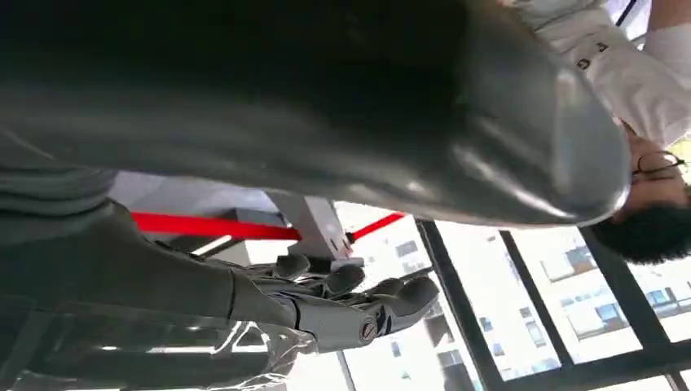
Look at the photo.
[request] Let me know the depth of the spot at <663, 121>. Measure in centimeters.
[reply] 69.0 cm.
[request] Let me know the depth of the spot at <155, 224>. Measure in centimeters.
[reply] 89.8 cm.
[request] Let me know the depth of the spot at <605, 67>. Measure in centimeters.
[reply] 78.2 cm.
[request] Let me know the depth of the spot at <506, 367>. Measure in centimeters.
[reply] 286.3 cm.
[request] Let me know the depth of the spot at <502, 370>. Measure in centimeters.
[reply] 287.3 cm.
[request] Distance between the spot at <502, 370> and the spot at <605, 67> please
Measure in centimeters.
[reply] 279.1 cm.
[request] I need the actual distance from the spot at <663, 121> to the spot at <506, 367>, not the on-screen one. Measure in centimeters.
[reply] 275.1 cm.
